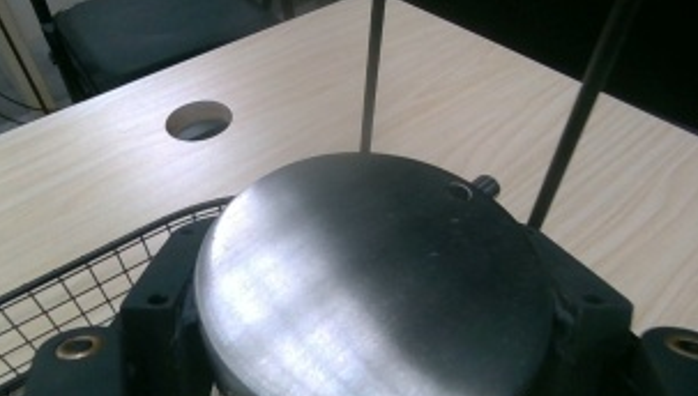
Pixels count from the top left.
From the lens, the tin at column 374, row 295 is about 61 mm away.
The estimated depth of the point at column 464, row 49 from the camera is 438 mm.
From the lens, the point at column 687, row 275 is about 275 mm away.
